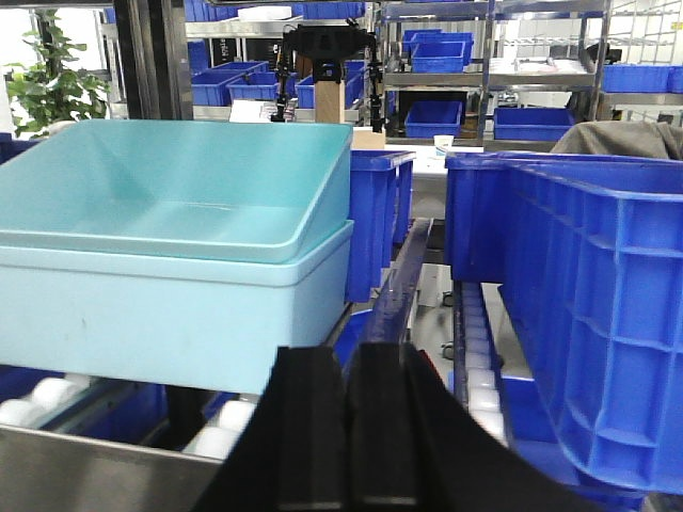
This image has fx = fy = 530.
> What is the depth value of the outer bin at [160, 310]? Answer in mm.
about 380 mm
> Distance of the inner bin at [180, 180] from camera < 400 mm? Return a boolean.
false
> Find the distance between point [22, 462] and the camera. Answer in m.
about 0.300 m
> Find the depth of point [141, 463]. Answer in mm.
about 285 mm
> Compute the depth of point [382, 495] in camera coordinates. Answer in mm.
about 75 mm
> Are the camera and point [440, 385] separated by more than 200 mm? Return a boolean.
false
